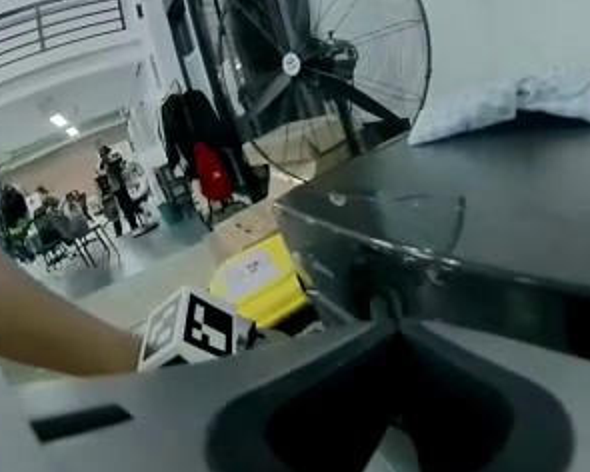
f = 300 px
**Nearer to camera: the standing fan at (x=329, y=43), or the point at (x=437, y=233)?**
The point at (x=437, y=233)

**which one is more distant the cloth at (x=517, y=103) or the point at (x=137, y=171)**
The point at (x=137, y=171)

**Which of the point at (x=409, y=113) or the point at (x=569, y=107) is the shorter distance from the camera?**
The point at (x=569, y=107)

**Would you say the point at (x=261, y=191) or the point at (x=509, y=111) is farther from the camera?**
The point at (x=261, y=191)

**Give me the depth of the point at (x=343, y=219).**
24.0 cm

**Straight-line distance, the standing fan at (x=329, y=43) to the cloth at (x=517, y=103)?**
71.3 cm

